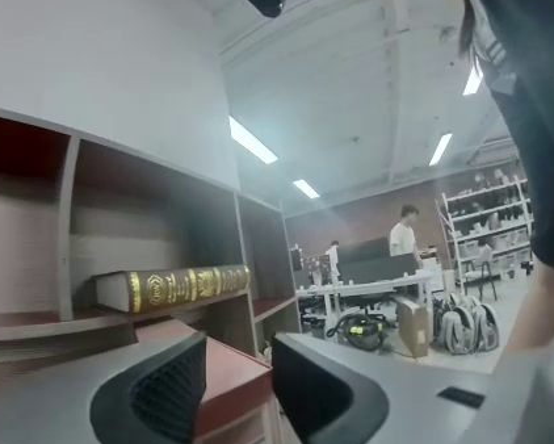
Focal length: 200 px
Depth to pixel (84, 158), please. [m] Answer: About 0.18 m.
Estimate depth: pixel (259, 166). [m] Answer: About 3.32 m.
Which is closest to the camera between pixel (399, 170) and pixel (78, 192)? Answer: Pixel (78, 192).
What's the z-distance of pixel (204, 150) from the camera (m)? Answer: About 0.65 m.
Quick one: depth of pixel (410, 171) (m)? Answer: About 4.06 m.
camera to pixel (251, 55) distance pls
[m] Answer: About 1.58 m.
what's the real distance pixel (399, 170) to pixel (78, 192)
[m] Answer: About 4.88 m.
